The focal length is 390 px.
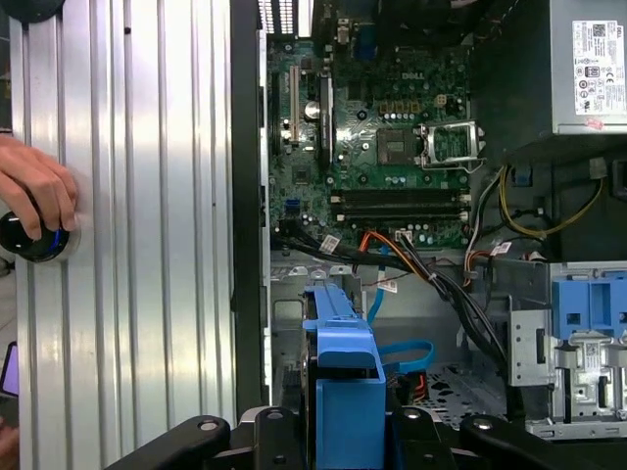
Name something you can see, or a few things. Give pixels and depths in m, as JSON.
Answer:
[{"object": "metal drive cage", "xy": [530, 351], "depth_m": 0.309}, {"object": "disk", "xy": [343, 363], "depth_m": 0.119}]

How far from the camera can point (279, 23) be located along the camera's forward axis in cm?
41.7

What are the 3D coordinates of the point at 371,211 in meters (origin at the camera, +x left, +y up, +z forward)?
(-0.069, 0.032, 0.441)

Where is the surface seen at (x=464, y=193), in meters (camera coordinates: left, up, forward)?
(-0.175, 0.053, 0.442)

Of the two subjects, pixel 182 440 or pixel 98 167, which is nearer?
pixel 182 440

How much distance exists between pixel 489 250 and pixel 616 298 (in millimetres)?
163

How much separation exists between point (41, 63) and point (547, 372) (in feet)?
2.041

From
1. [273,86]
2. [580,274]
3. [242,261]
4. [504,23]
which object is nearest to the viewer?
[242,261]

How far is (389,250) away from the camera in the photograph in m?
0.416

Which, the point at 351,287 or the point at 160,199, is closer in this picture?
the point at 351,287

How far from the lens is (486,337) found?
359 millimetres

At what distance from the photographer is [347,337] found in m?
0.127

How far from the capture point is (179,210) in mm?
464

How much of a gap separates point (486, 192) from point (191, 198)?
346 millimetres

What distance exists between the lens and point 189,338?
46.3 cm

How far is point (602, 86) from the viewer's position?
315mm

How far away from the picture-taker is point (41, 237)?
411 millimetres

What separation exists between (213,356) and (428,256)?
0.929 feet
